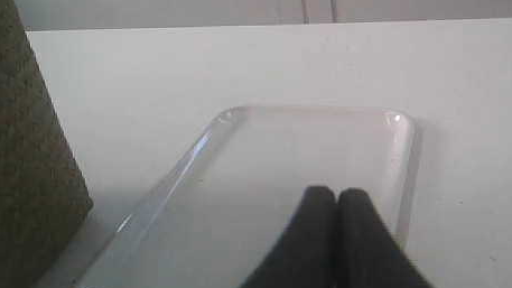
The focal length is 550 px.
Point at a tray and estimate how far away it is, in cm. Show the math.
Position in the image: (259, 207)
Opposite edges: (78, 281), (417, 127)
Size in the image = sqrt((417 - 78)^2 + (281 - 127)^2) = 372 px
Real size: about 28.6 cm
Distance = focal length * real size / size in the image = 550 * 28.6 / 372 = 42.3 cm
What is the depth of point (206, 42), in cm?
74.8
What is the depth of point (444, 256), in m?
0.35
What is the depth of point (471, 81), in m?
0.56
